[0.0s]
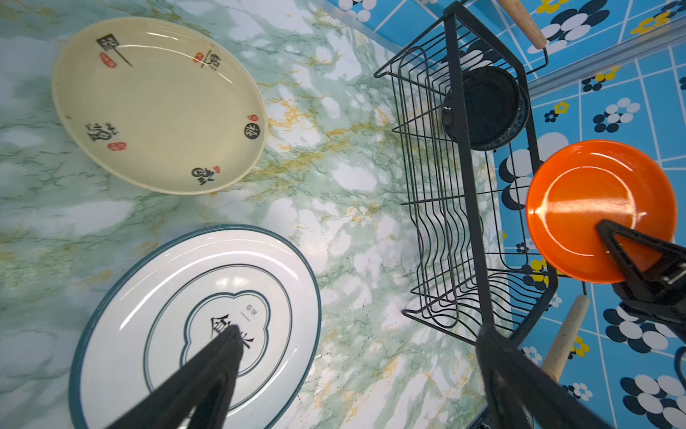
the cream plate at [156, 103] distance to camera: 22.7 centimeters
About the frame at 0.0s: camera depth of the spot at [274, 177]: 29.5 centimeters
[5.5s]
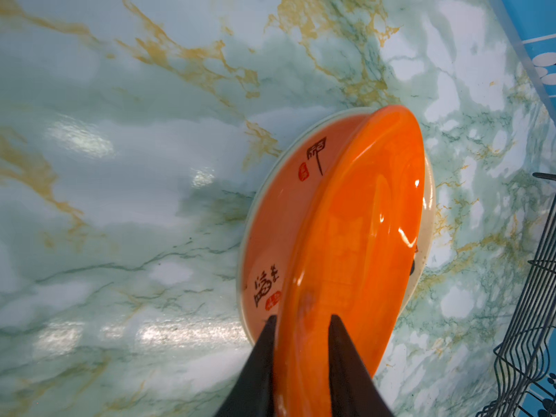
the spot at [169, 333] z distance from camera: 13.0 centimeters
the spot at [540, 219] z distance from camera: 32.5 centimeters
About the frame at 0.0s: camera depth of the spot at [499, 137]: 48.2 centimeters
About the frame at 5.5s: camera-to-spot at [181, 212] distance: 11.6 centimeters
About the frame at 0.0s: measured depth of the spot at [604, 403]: 60.9 centimeters
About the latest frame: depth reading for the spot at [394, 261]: 16.0 centimeters
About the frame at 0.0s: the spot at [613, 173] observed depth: 27.8 centimeters
